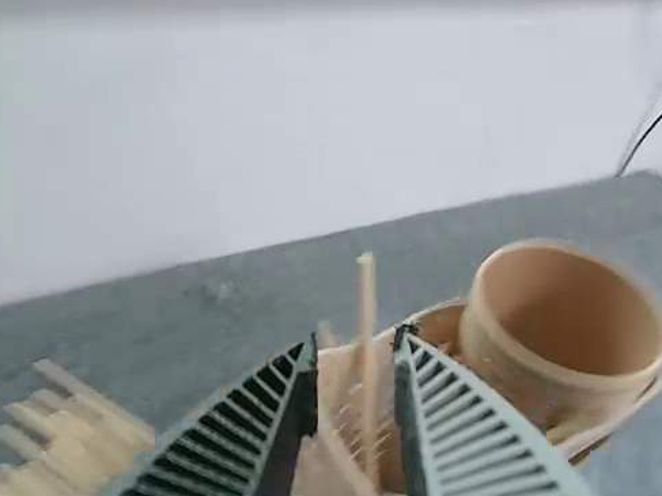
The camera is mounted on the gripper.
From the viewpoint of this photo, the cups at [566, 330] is 27 cm away.
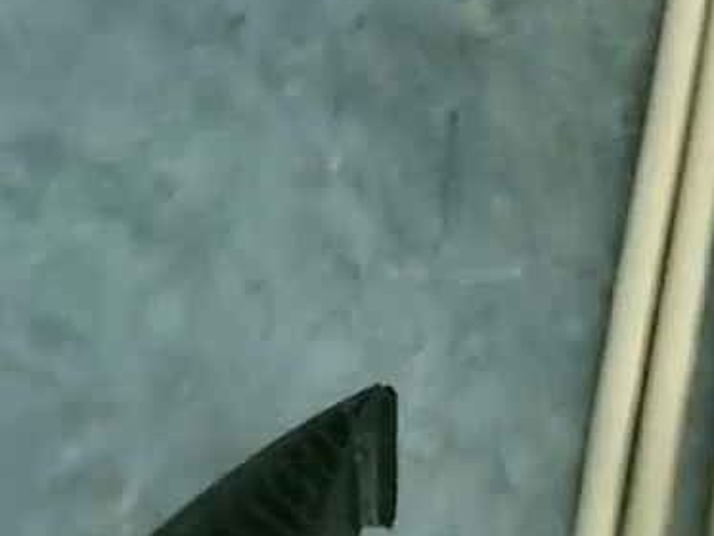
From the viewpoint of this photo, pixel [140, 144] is 15 cm away.
